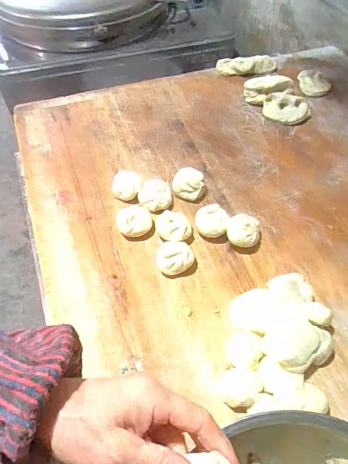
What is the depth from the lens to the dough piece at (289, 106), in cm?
70.4
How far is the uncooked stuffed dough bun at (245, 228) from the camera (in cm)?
52.3
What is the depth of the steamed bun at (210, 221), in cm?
53.4
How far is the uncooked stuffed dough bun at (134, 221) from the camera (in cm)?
53.7
